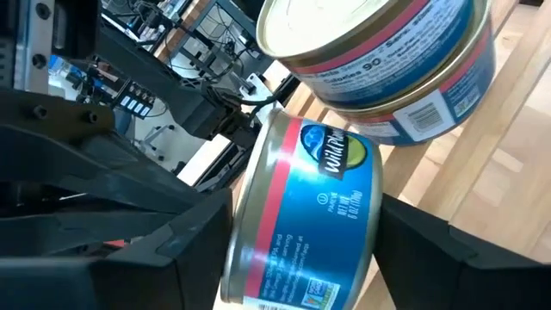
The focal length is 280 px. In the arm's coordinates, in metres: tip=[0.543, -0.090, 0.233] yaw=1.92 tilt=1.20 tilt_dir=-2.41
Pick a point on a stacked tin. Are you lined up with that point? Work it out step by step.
Stacked tin: pixel (388, 59)
Going straight down, the gripper lands at: (301, 202)
Offset right in the image ≈ 0.050 m
Offset up in the image ≈ 0.037 m
Image right, in the arm's axes = (cos(yaw), sin(yaw)) = (cos(1.92), sin(1.92)) = (-0.342, 0.940)
Image up, in the arm's axes = (-sin(yaw), cos(yaw)) = (-0.940, -0.342)
Move = offset right · image right + offset up · image up = 0.050 · (-0.342, 0.940) + 0.037 · (-0.940, -0.342) = (-0.052, 0.034) m
Goal = tip + move = (0.543, -0.090) + (-0.052, 0.034) = (0.491, -0.056) m
Distance to move = √((-0.052)² + 0.034²) = 0.062 m
Lined up (within 0.02 m)? 0.062 ≥ 0.02, so no
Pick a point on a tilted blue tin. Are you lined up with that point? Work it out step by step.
Tilted blue tin: pixel (311, 214)
Going straight down, the gripper lands at: (301, 202)
Offset right in the image ≈ 0.011 m
Offset up in the image ≈ -0.013 m
Image right, in the arm's axes = (cos(yaw), sin(yaw)) = (cos(1.92), sin(1.92)) = (-0.342, 0.940)
Image up, in the arm's axes = (-sin(yaw), cos(yaw)) = (-0.940, -0.342)
Move = offset right · image right + offset up · image up = 0.011 · (-0.342, 0.940) + (-0.013) · (-0.940, -0.342) = (0.008, 0.015) m
Goal = tip + move = (0.543, -0.090) + (0.008, 0.015) = (0.551, -0.075) m
Distance to move = √(0.008² + 0.015²) = 0.017 m
Lined up (within 0.02 m)? 0.017 < 0.02, so yes
